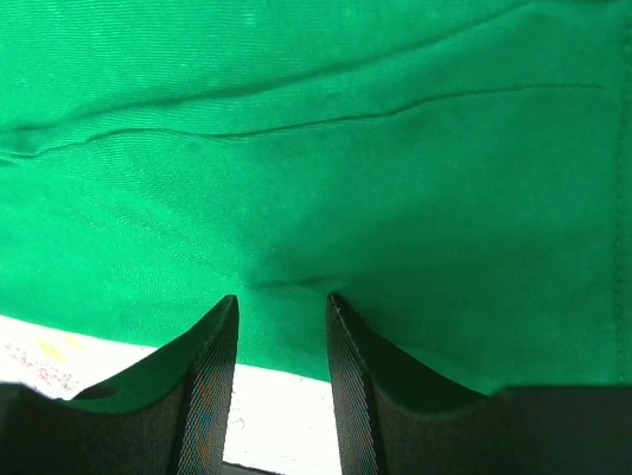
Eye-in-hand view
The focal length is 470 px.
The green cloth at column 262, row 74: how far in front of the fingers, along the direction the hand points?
1.8 centimeters
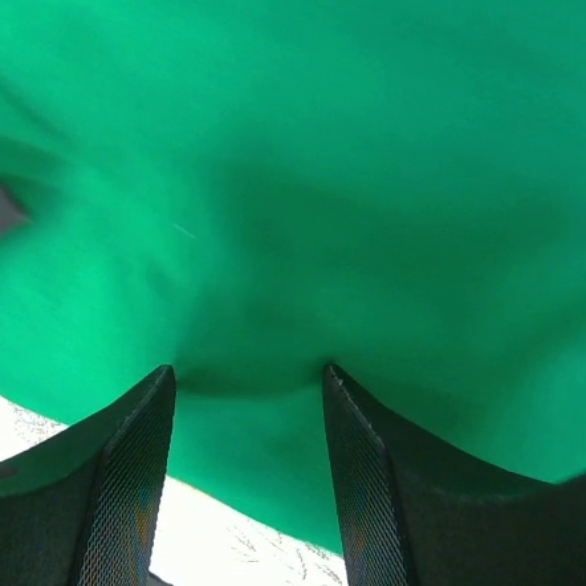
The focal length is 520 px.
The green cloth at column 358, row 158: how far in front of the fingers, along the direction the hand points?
1.8 centimeters
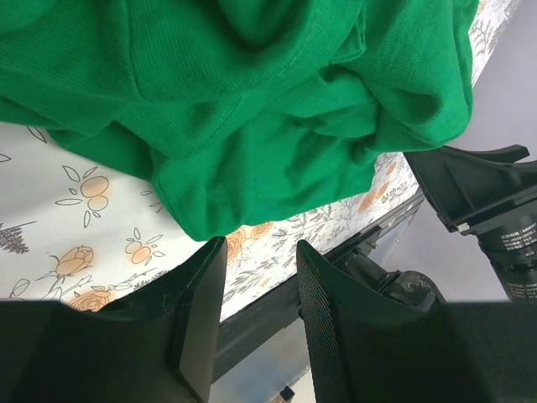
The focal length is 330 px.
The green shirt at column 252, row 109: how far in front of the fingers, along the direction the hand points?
4.1 centimeters
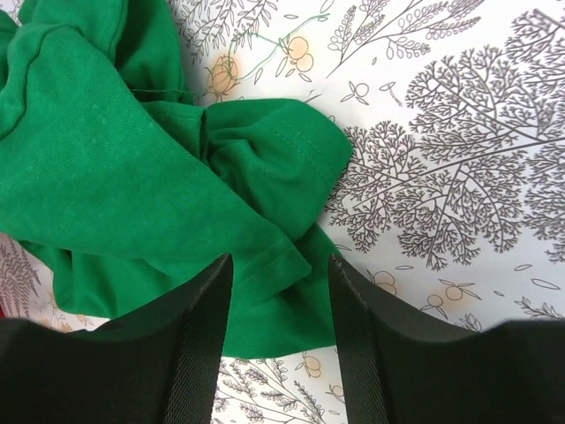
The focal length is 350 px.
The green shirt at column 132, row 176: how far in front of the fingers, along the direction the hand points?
1.9 centimeters
